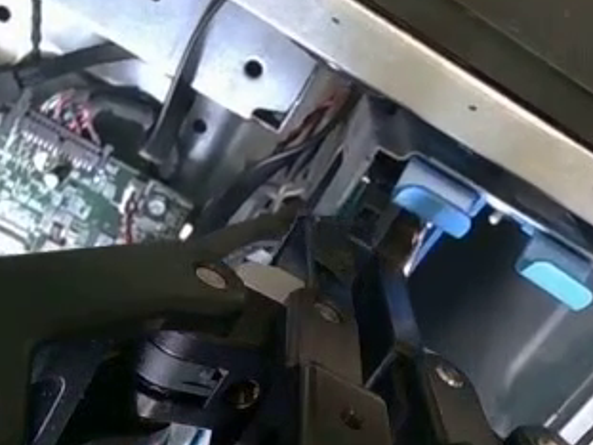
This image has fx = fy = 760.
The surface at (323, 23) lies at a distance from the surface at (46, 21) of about 7.2 inches.
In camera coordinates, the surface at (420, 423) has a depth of 4.3 inches.
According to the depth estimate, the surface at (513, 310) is 8.5 inches from the camera.
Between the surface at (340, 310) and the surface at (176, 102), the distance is 4.0 inches.
